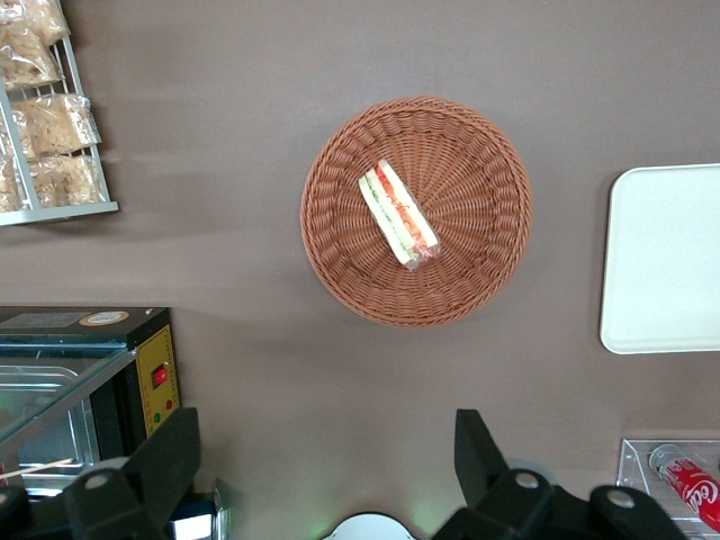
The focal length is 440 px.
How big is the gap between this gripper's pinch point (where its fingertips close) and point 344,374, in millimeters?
518

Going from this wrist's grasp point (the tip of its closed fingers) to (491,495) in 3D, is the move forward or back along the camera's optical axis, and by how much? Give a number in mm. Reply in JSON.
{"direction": "back", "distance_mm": 64}

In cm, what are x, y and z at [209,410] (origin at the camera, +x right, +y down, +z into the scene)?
(-24.6, 21.5, 69.8)

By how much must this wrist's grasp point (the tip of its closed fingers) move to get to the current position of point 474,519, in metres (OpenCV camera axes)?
(0.034, -0.005, -0.078)

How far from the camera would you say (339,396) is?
0.68 metres

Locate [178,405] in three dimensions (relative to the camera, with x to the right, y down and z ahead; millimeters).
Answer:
(-292, 205, 686)

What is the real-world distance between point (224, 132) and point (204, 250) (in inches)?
6.68

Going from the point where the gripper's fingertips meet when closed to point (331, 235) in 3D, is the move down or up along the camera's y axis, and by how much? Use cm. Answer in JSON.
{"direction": "up", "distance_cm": 10.8}

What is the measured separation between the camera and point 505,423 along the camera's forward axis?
679mm

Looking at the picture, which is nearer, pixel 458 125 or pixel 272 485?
pixel 458 125

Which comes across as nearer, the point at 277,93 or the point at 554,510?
the point at 554,510

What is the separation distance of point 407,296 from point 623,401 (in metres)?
0.37

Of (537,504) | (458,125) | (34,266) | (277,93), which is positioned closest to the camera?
(537,504)

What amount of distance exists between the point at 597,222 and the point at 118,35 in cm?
69.1

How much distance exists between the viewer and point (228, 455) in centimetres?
71.6

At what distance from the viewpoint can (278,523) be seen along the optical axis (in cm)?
74.4

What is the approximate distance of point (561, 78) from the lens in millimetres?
559

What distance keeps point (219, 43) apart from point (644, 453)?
0.86 meters

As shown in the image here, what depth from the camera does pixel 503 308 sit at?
636 millimetres

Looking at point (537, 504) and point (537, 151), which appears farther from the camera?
point (537, 151)

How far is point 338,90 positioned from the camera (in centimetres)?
57.5

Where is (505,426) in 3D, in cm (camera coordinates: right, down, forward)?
(22.3, 23.6, 68.0)

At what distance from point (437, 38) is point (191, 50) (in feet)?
1.05

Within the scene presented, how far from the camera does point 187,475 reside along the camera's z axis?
0.14m

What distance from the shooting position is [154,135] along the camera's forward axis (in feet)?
1.97

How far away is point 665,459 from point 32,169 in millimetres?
997

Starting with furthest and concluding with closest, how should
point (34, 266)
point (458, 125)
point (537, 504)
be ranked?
point (34, 266) > point (458, 125) > point (537, 504)
